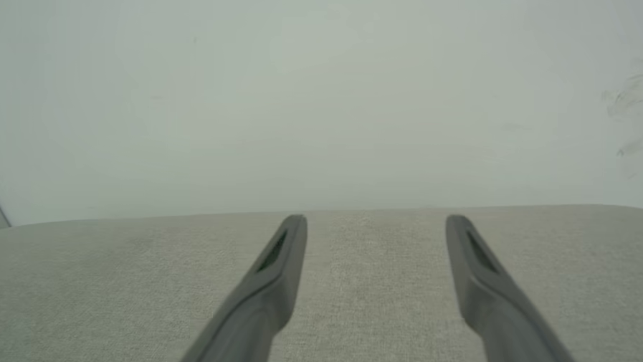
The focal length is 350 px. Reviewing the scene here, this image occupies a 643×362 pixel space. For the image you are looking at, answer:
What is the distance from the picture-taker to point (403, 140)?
2.080 feet

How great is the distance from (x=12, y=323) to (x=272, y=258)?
0.396 m

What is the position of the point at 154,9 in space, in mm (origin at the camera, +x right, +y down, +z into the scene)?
(-289, -298, 665)

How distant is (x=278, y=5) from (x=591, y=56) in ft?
1.691

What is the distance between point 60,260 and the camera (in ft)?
1.519

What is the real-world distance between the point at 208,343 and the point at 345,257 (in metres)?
0.305

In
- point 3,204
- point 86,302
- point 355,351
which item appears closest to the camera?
point 355,351

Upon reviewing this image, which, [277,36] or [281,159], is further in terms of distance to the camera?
[281,159]

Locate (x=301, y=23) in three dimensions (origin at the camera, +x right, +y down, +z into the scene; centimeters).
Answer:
(-3.2, -26.3, 60.9)

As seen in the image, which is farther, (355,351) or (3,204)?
(3,204)

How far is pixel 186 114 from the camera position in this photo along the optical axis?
723mm

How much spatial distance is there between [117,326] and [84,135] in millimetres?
616

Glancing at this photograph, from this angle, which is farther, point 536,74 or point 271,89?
point 271,89

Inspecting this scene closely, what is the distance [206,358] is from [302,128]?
62.1 cm

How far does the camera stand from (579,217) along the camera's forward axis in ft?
1.293

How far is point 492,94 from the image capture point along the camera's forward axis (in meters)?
0.567

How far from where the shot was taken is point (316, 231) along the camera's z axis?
0.436 m

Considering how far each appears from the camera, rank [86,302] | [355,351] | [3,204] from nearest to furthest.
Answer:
[355,351] → [86,302] → [3,204]

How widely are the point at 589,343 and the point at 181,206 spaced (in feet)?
2.541

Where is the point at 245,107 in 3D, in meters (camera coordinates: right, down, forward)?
(-0.139, -0.137, 0.687)

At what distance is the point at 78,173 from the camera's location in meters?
0.847

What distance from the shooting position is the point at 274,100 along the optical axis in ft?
2.190

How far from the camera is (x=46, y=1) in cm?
70.8
